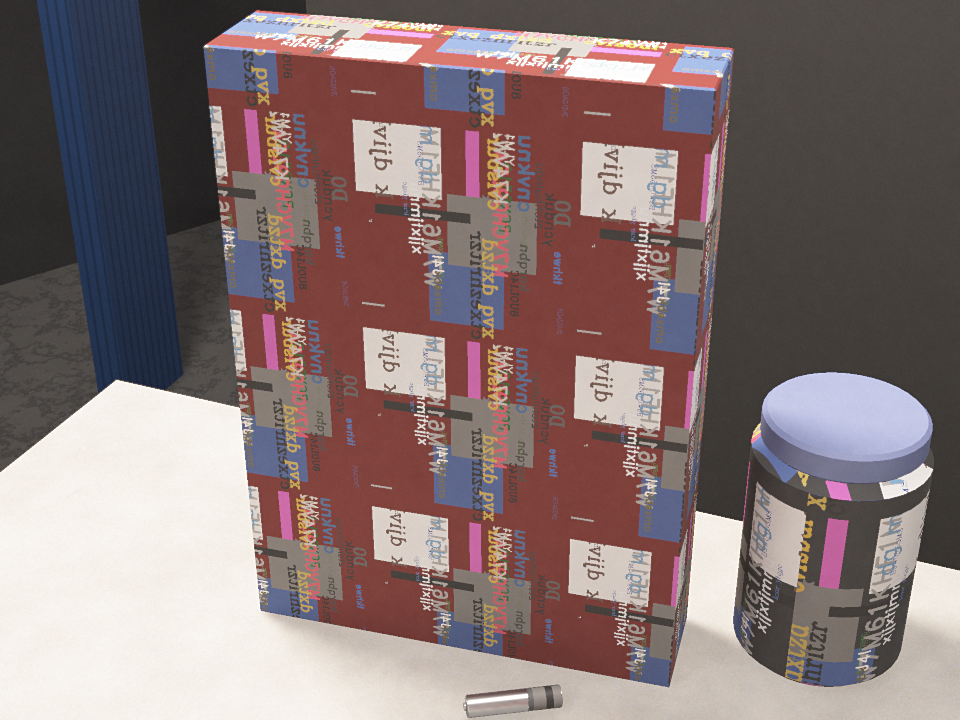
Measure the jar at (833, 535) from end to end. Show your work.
True size ≈ 14.4 cm
Opposite edges: (818, 685), (850, 374)
Size in pixels = sqrt((850 - 818)^2 + (685 - 374)^2) = 313 px
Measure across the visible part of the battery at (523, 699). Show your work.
True size ≈ 4.5 cm
Opposite edges: (463, 706), (561, 695)
Size in pixels = sqrt((561 - 463)^2 + (706 - 695)^2) = 99 px
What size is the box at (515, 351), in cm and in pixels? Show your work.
True size ≈ 21.1 cm
Opposite edges: (232, 328), (707, 368)
Size in pixels = sqrt((707 - 232)^2 + (368 - 328)^2) = 477 px
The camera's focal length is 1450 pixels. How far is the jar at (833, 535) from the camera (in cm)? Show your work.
Depth = focal length * true size / size in pixels = 1450 * 14.4 / 313 = 66.7 cm
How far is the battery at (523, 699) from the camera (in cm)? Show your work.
Depth = focal length * true size / size in pixels = 1450 * 4.5 / 99 = 65.9 cm
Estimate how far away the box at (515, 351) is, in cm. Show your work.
Depth = focal length * true size / size in pixels = 1450 * 21.1 / 477 = 64.1 cm
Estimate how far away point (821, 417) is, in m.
0.640
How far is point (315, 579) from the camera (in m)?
0.707
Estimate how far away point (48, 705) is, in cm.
67.0
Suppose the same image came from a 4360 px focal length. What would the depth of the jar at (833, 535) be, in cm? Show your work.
Depth = focal length * true size / size in pixels = 4360 * 14.4 / 313 = 200.6 cm
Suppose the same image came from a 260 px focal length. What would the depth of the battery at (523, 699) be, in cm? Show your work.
Depth = focal length * true size / size in pixels = 260 * 4.5 / 99 = 11.8 cm
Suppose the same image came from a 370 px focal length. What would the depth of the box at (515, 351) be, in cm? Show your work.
Depth = focal length * true size / size in pixels = 370 * 21.1 / 477 = 16.4 cm
